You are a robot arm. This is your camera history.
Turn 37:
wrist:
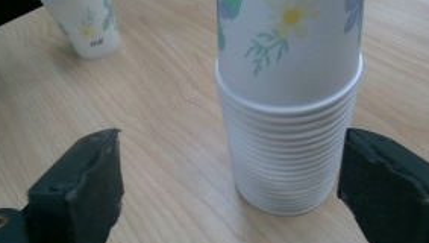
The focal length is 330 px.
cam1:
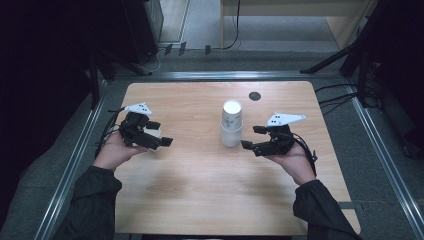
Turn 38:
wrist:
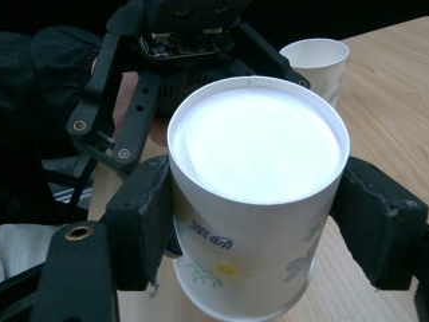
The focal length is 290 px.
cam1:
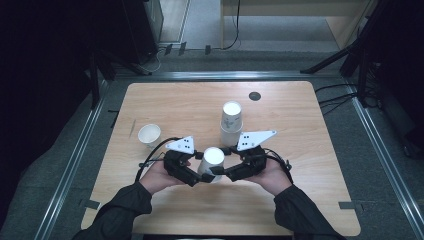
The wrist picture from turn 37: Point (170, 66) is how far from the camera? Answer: 34.2cm.
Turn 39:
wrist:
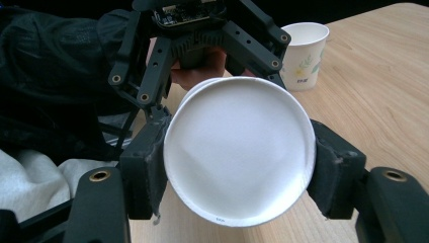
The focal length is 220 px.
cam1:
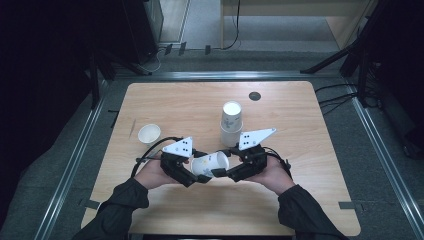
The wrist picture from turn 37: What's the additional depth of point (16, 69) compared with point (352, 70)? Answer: 23.3cm.
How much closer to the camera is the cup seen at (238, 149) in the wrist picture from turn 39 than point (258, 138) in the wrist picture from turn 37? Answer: 8.8cm.
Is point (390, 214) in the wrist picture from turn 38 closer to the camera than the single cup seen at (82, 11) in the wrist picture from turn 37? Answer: Yep.
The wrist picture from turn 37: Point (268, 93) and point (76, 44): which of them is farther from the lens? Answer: Point (76, 44).
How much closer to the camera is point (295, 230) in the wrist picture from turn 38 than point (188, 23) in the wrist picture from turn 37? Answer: 31.6cm.
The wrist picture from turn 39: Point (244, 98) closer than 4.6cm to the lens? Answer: Nope.
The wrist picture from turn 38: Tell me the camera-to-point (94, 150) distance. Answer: 13.6cm.
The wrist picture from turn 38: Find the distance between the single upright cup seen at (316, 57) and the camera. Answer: 33.6cm.
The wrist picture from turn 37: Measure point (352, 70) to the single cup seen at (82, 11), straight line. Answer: 27.6cm.
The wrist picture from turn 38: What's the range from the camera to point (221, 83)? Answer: 9.8cm.
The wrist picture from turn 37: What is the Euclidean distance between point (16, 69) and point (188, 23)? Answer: 21.2cm.
